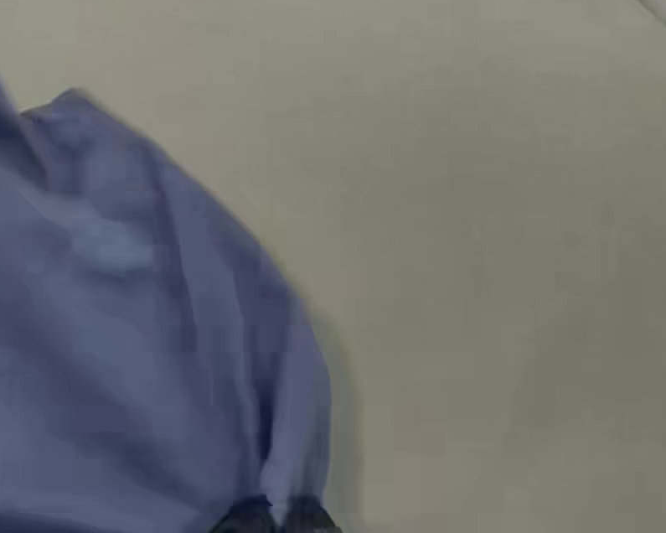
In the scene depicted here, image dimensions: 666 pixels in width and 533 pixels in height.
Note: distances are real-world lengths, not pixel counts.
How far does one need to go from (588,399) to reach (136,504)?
0.141 m

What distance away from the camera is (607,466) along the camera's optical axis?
129 mm

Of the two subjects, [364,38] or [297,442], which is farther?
[364,38]

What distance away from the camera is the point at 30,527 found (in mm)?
87

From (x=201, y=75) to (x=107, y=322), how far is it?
0.499 feet

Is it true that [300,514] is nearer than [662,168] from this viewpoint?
Yes

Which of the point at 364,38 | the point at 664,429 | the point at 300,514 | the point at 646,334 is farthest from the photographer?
the point at 364,38

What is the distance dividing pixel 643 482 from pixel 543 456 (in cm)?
4.1

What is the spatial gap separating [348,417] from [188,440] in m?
0.044

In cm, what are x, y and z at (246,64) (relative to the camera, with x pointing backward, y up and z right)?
(-23.5, 10.7, -4.4)

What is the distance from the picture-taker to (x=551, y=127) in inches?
9.27

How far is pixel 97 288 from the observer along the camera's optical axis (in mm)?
130

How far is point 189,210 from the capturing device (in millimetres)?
153

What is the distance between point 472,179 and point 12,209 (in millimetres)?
184

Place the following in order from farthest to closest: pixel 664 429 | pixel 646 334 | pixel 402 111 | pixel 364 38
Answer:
1. pixel 364 38
2. pixel 402 111
3. pixel 646 334
4. pixel 664 429

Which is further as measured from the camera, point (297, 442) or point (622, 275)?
point (622, 275)

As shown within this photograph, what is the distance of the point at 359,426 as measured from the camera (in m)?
0.125

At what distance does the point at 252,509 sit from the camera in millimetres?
100

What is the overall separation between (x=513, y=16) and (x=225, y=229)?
1.027 ft

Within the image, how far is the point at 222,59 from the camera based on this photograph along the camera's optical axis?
23.7 centimetres

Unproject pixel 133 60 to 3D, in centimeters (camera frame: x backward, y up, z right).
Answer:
(-23.2, 11.5, -10.7)

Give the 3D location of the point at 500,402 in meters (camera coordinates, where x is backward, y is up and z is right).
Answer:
(-0.139, -0.041, 0.053)

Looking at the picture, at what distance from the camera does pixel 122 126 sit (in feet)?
0.602
